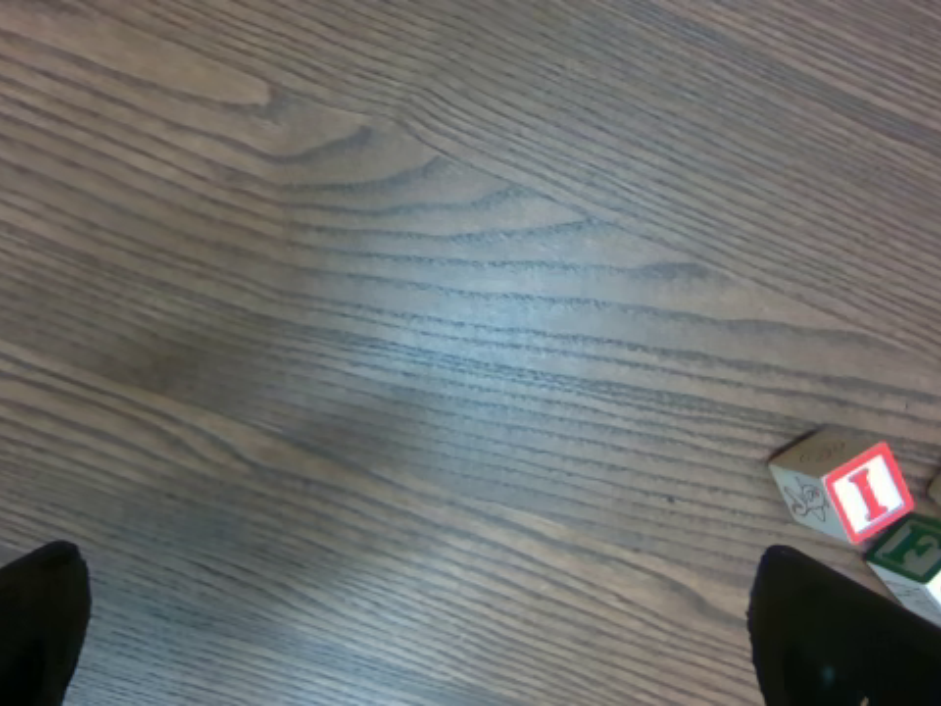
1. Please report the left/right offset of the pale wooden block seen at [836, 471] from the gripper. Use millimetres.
160 millimetres to the right
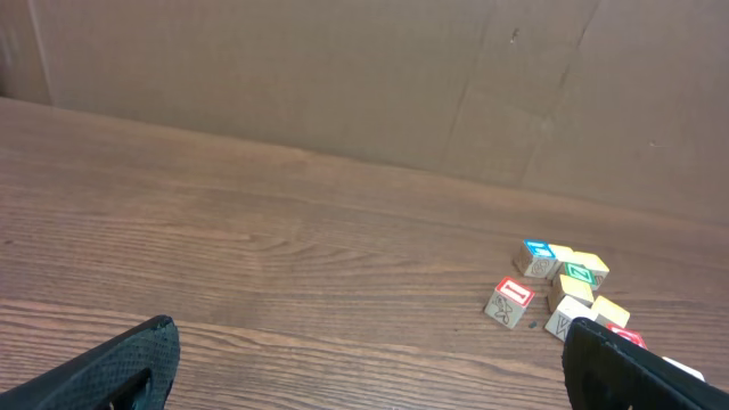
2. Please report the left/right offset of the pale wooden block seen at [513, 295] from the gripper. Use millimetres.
136 millimetres to the right
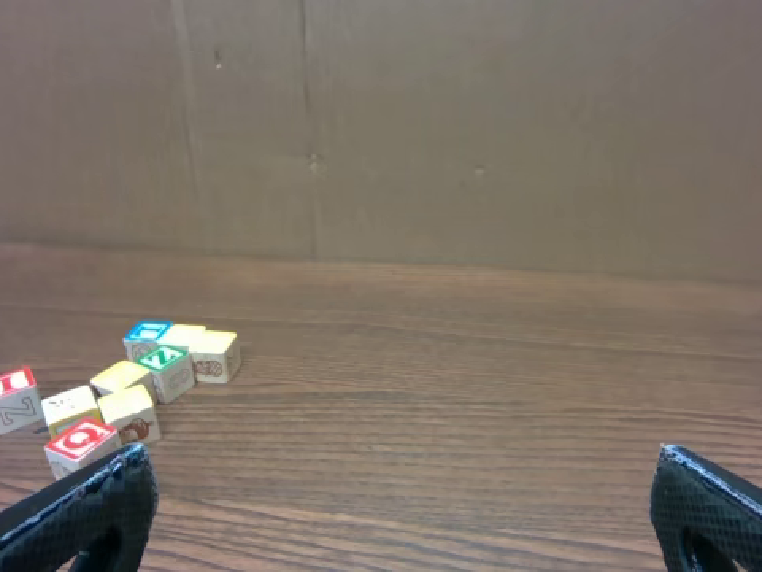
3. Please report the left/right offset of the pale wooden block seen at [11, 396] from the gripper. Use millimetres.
273 millimetres to the left
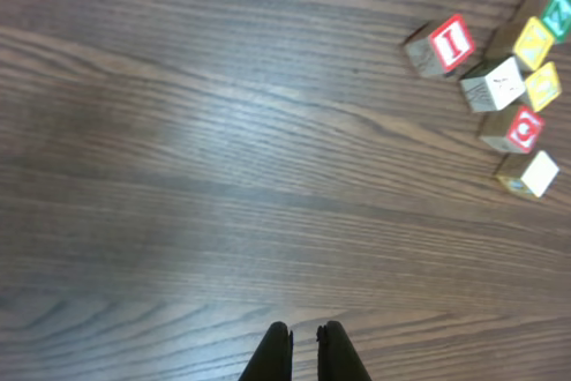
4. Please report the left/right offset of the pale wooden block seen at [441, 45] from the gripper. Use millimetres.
99 millimetres to the right
